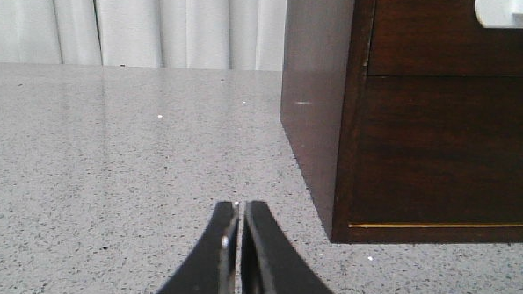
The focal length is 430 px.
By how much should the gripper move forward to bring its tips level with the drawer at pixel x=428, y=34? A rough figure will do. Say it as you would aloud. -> one hundred fifty-four millimetres
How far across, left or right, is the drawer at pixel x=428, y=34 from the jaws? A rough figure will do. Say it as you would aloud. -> right by one hundred eleven millimetres
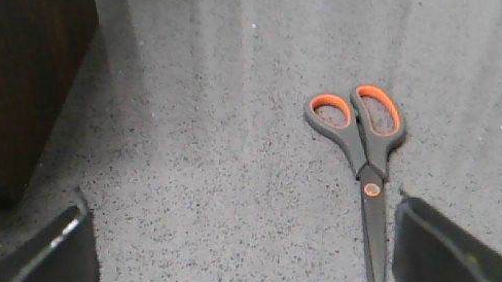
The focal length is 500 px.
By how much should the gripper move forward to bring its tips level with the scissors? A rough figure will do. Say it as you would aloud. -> two hundred fifty-two millimetres
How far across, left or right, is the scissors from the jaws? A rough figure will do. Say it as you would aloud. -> right by ninety-six millimetres
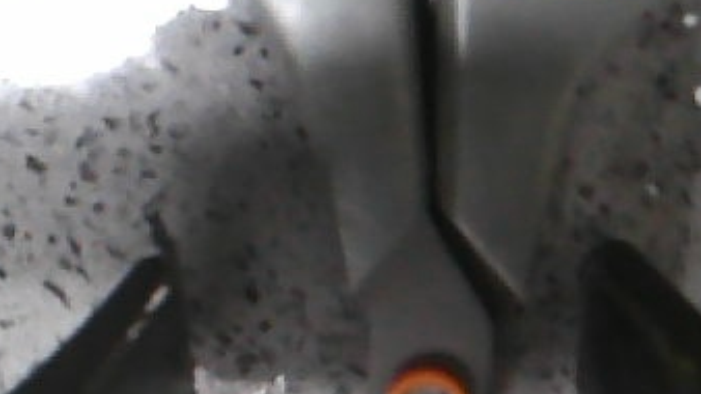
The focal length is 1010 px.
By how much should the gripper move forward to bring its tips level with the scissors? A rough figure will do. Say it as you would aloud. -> seven millimetres
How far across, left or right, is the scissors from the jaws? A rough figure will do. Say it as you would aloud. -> right by six millimetres
